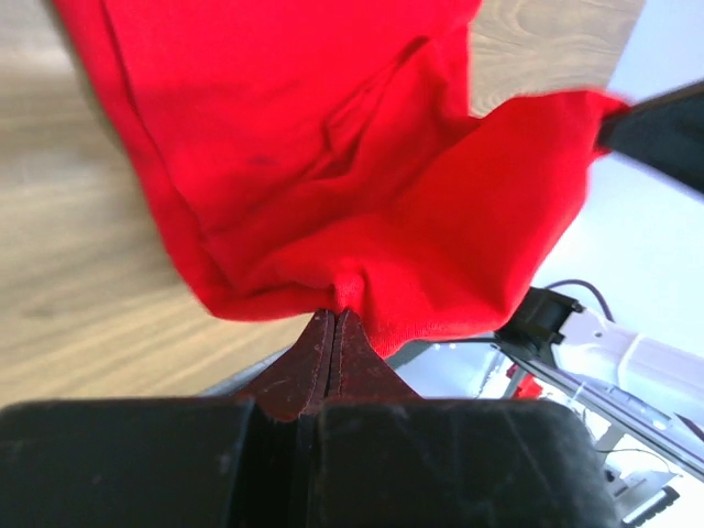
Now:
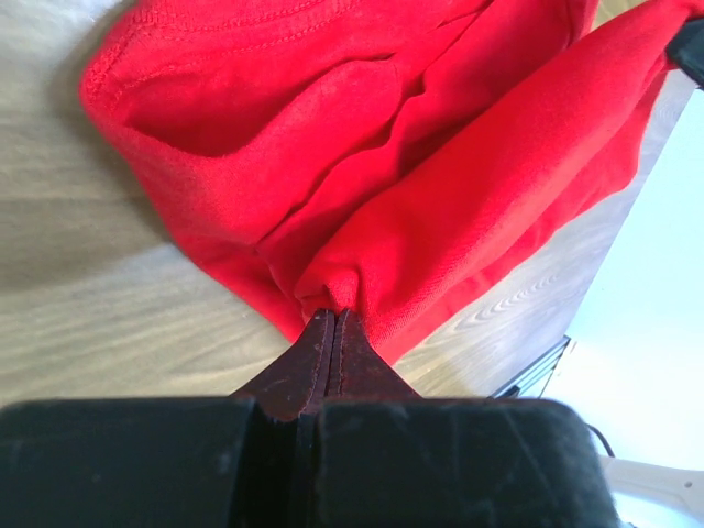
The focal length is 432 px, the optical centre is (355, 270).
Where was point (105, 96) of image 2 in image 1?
out of view
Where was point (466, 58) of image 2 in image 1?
out of view
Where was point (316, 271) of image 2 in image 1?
moved
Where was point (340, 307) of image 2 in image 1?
moved
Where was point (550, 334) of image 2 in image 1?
hidden
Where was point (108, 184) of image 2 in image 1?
out of view
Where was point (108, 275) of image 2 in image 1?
out of view
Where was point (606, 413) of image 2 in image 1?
[603, 281]
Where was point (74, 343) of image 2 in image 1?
out of view
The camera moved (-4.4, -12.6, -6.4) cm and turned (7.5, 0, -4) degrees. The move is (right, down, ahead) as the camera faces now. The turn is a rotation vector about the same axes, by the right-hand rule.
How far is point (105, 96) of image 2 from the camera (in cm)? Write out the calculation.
In image 1: out of view, so can't triangulate
Depth by eye ≈ 11.3 cm
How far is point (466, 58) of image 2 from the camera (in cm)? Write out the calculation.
In image 1: out of view, so can't triangulate
Depth by eye ≈ 19.2 cm
